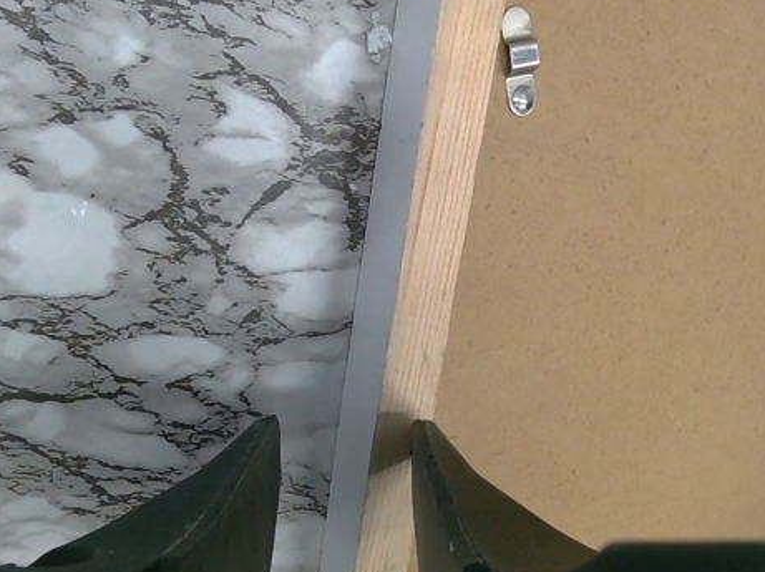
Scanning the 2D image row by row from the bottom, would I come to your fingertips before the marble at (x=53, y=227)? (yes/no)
yes

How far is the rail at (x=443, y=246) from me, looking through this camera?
14.3 cm

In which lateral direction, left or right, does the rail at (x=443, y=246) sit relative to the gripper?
right

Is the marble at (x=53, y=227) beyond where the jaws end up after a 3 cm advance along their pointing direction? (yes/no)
no

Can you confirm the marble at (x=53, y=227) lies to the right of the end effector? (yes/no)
no

